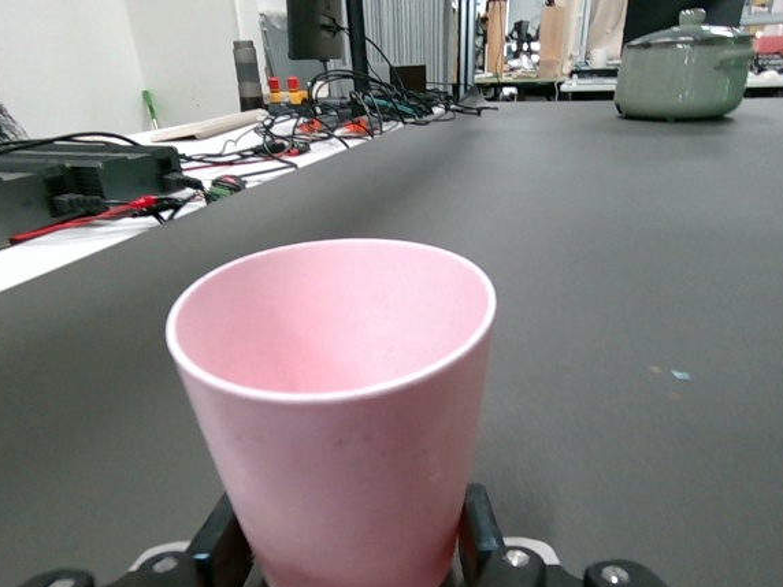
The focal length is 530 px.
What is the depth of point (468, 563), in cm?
13.7
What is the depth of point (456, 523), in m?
0.132
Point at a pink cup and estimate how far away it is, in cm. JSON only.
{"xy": [330, 359], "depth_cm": 15.4}
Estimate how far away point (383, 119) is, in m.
1.238
